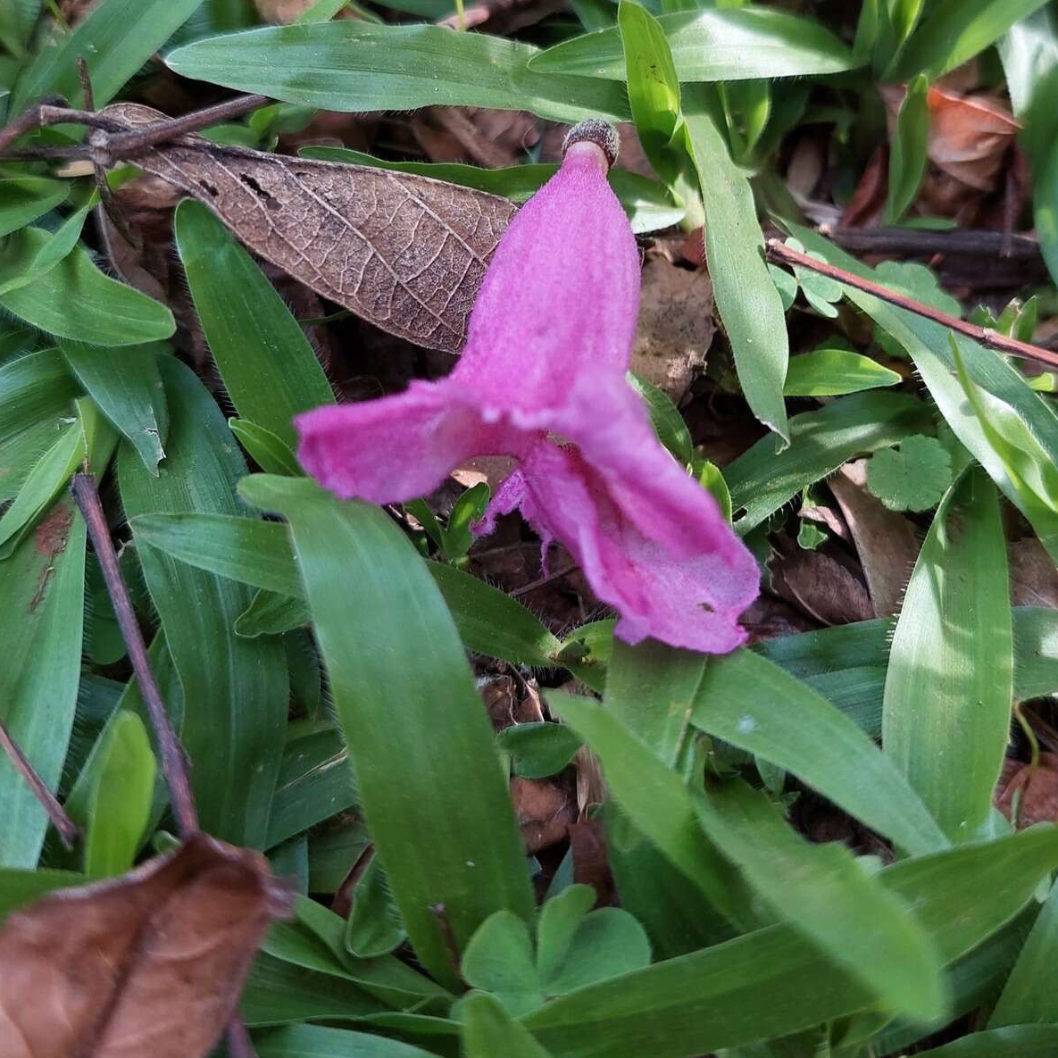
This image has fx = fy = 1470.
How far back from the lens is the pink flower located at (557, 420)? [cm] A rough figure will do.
about 13 cm
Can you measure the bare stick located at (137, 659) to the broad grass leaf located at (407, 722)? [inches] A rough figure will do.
about 1 in
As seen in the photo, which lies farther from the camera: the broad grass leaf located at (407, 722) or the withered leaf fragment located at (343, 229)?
the withered leaf fragment
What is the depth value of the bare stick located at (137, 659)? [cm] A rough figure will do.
about 14 cm
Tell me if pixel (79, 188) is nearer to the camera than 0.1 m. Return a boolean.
false
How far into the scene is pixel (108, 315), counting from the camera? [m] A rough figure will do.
about 0.16 m
